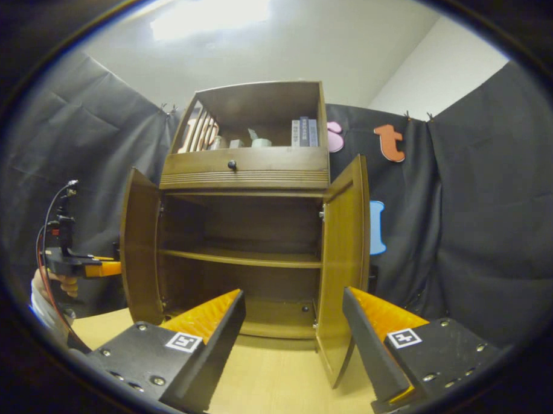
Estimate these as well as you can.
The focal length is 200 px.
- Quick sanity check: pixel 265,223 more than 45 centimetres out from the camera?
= yes
